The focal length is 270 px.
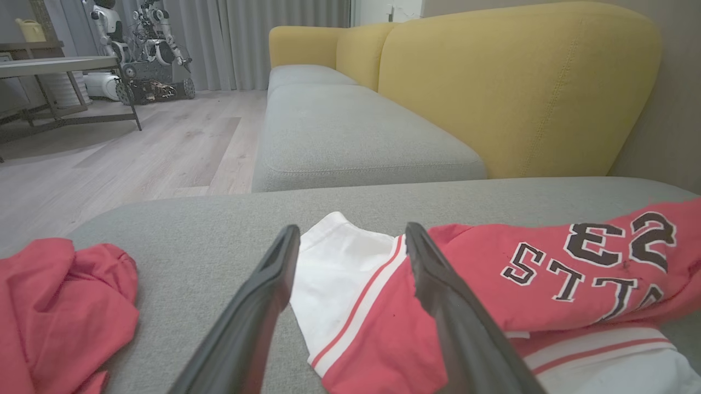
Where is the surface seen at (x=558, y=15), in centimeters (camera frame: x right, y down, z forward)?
(43.3, -40.5, 53.0)

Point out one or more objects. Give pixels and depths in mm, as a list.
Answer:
- white sleeve (340, 268): 233 mm

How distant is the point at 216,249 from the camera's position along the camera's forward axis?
274 millimetres

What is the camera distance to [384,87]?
4.595 feet

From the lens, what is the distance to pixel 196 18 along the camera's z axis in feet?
9.189

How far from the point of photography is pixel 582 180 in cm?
47.7

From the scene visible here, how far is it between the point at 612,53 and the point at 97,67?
2.282 m

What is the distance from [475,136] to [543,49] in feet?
0.824

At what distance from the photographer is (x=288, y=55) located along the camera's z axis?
250.0cm

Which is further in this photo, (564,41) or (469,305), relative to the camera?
(564,41)

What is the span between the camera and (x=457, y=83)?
0.812m

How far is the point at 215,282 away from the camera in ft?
0.779

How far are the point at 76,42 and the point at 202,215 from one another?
391.0cm

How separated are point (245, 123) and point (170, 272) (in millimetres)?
1997

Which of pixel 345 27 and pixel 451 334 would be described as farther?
pixel 345 27

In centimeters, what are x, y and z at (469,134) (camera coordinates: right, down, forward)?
(34.3, -21.6, 77.3)

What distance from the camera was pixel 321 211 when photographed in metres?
0.342

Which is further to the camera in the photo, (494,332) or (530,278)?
(530,278)
